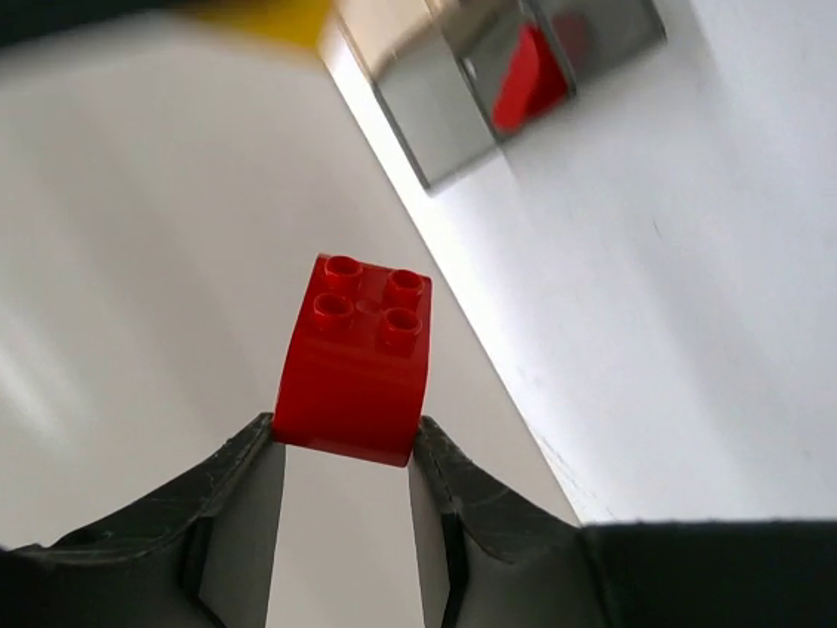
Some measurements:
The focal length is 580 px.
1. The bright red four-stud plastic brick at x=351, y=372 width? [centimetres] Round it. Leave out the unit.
3
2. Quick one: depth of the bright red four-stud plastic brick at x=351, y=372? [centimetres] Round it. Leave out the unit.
13
